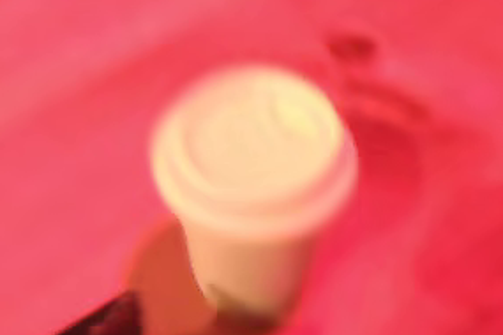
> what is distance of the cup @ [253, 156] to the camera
13.5 centimeters
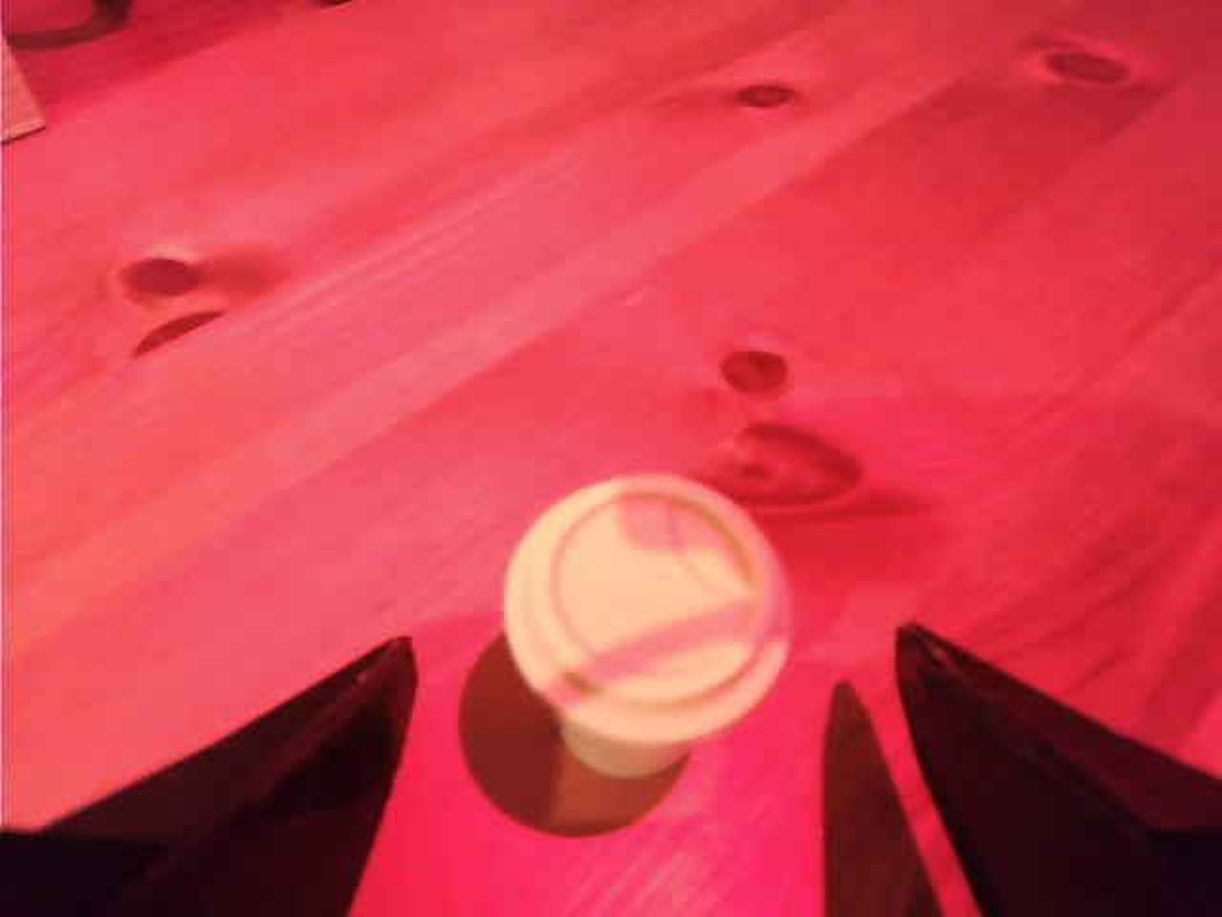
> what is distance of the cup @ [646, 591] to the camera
10.4 centimeters
